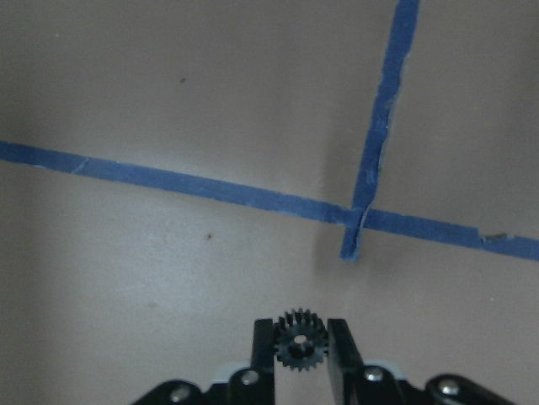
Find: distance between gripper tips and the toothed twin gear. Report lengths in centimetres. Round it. About 2 cm from the toothed twin gear.
